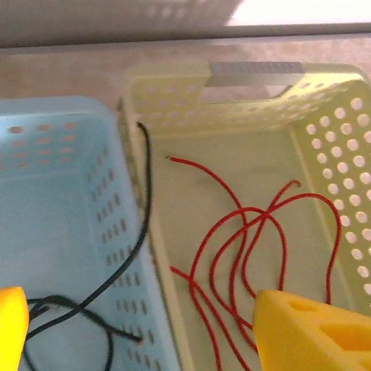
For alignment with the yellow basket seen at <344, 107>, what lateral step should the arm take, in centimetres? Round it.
Just about 17 centimetres to the right.

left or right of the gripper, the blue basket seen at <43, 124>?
For the blue basket seen at <43, 124>, it's left.

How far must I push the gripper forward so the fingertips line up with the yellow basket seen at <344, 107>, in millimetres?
210 millimetres in the pointing direction.

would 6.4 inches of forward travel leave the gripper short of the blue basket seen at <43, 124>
nope

